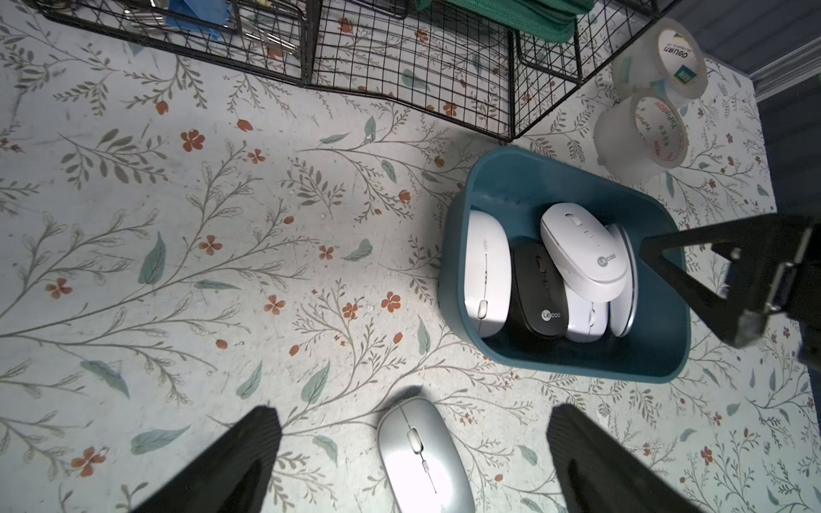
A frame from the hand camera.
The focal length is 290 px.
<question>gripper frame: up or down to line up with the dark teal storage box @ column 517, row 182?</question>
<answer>up</answer>
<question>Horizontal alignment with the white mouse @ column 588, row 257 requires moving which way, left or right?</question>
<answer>right</answer>
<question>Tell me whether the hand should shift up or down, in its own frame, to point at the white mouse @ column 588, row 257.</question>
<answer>down</answer>
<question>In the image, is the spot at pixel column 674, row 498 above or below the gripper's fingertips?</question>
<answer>below</answer>
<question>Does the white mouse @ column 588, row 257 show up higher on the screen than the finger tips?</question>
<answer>yes</answer>
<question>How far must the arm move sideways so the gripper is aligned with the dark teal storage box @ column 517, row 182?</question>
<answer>right 103 millimeters</answer>
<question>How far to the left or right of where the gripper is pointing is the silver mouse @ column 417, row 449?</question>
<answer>right 6 millimeters</answer>
